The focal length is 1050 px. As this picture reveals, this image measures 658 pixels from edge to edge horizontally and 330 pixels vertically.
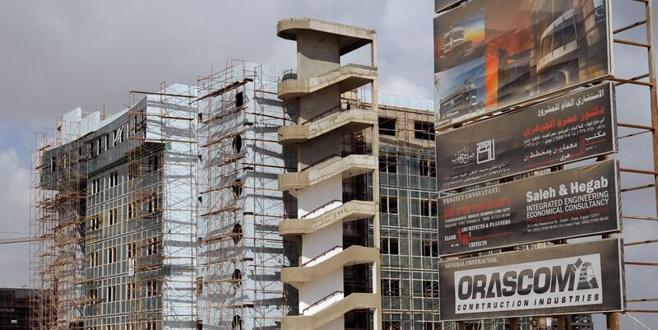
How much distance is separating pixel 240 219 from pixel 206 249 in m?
4.53

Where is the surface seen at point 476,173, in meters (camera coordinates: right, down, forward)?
(6.43, 0.36, 45.72)

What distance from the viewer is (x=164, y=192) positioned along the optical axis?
221 ft

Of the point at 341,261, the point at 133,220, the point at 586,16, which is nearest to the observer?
the point at 586,16

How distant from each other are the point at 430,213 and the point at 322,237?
1082 cm

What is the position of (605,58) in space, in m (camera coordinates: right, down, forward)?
(10.37, -3.97, 39.31)

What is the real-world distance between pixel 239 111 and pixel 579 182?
27960mm

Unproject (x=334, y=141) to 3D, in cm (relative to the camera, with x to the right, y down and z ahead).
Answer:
(32, -137, 6241)

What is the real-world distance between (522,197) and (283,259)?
22.6 meters

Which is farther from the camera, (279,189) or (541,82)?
(279,189)

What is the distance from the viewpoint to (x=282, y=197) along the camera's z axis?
63.2 meters

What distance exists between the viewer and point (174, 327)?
65812mm

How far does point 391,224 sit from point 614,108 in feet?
95.1

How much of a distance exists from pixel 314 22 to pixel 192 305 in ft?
64.2

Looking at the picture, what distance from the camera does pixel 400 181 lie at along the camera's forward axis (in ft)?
222

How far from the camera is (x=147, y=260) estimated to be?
68125mm

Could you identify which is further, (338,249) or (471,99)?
(338,249)

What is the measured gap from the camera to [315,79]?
60.9 metres

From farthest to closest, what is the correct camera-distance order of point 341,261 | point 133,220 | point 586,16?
1. point 133,220
2. point 341,261
3. point 586,16

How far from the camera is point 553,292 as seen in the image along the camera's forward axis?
41.0 metres

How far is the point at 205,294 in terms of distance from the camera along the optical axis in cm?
6494

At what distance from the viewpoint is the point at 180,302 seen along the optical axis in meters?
66.4
